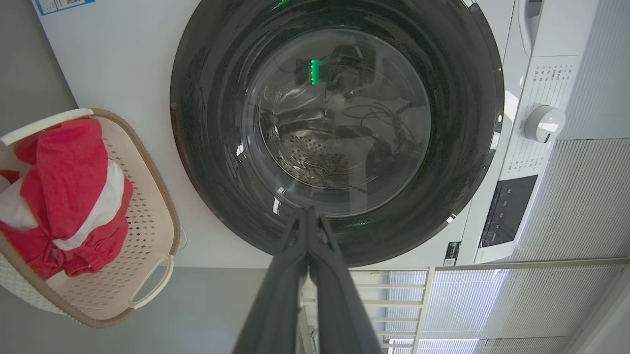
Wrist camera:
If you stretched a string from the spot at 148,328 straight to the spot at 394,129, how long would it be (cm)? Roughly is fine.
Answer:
Roughly 67 cm.
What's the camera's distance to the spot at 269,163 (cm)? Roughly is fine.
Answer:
Roughly 42 cm.
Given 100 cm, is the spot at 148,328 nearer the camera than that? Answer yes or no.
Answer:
Yes.
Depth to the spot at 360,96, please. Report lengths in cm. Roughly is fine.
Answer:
Roughly 36 cm.
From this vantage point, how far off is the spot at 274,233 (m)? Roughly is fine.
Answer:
Roughly 0.42 m.
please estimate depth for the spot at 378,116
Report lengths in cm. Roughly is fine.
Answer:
Roughly 36 cm.
